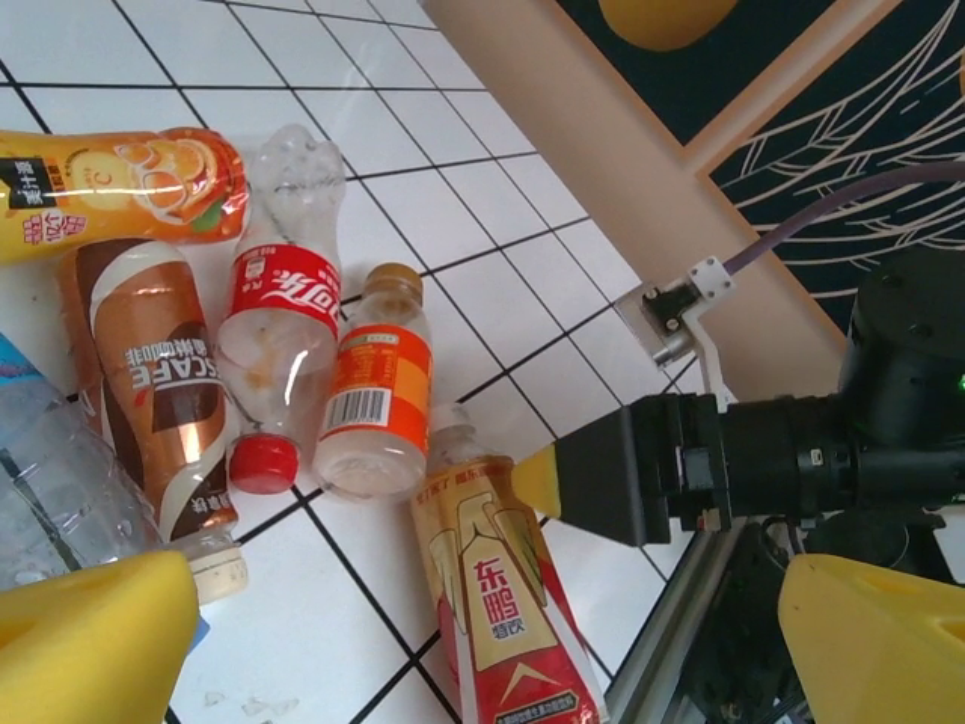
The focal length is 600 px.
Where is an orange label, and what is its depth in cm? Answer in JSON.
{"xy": [383, 368], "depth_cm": 31.9}
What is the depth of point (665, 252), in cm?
72.3
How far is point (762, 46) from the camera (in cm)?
59.9
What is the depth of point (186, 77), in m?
0.43
